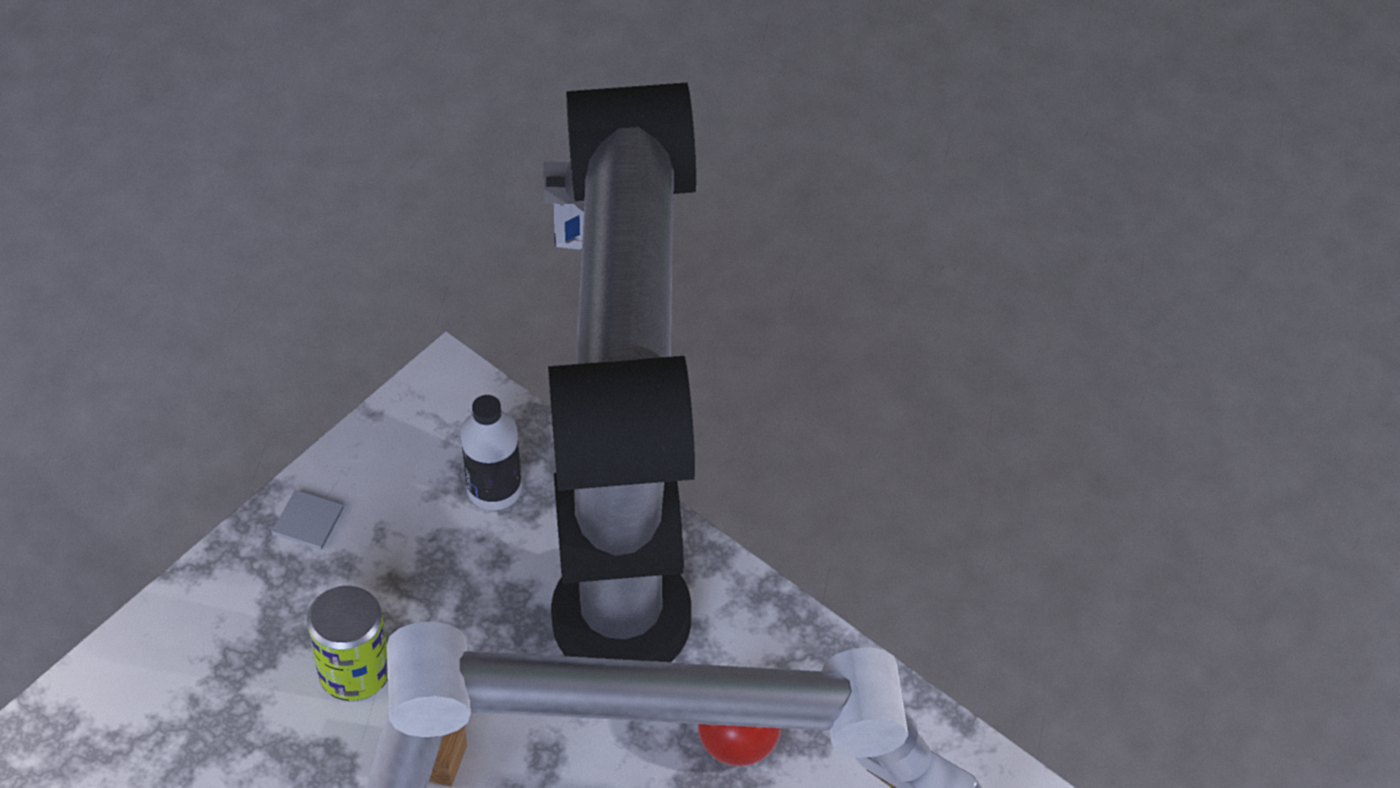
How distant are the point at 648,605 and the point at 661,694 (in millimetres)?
442

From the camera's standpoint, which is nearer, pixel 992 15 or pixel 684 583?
pixel 684 583

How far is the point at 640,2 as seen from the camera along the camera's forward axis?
4449 mm

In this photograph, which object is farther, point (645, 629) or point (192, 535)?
point (192, 535)

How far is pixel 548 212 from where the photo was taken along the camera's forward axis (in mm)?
4195

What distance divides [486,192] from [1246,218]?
111.9 cm

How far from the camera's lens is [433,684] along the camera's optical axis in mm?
2359

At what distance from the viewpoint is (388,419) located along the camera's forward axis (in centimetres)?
310.4

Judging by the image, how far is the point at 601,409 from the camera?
7.983ft

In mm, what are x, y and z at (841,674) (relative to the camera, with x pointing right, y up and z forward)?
(124, -245, 2496)

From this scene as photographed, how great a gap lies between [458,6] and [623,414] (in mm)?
2125

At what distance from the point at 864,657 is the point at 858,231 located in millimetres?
1742

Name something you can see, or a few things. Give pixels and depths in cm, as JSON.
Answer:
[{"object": "tile", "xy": [308, 519], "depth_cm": 301.8}, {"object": "can", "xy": [348, 642], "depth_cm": 280.8}]

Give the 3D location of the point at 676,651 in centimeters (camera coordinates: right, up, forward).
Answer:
(-2.4, -26.3, 291.4)

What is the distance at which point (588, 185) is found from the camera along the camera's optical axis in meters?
2.722

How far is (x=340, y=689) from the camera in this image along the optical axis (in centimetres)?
287.3

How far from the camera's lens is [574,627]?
2.907m

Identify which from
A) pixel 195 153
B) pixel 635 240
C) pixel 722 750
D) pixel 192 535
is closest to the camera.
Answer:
pixel 635 240
